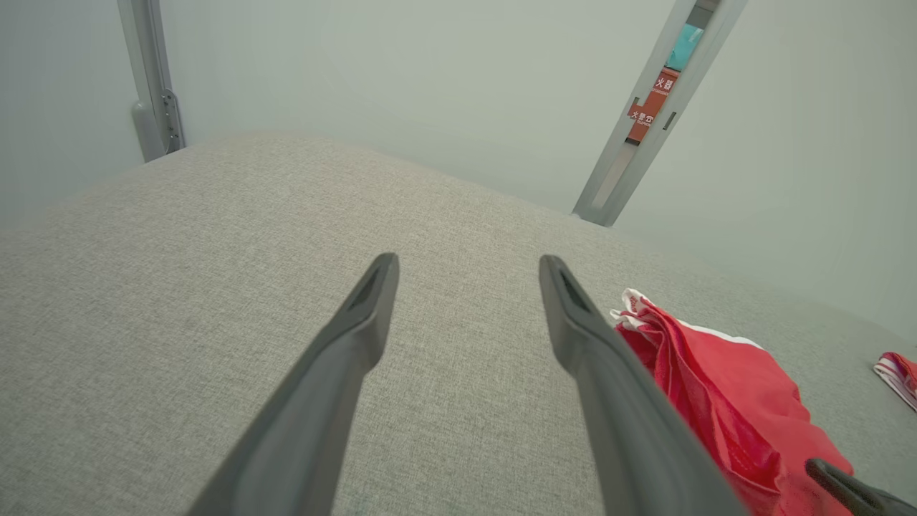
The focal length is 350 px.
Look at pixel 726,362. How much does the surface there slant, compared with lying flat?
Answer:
11 deg
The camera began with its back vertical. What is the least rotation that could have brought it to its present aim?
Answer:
41 deg
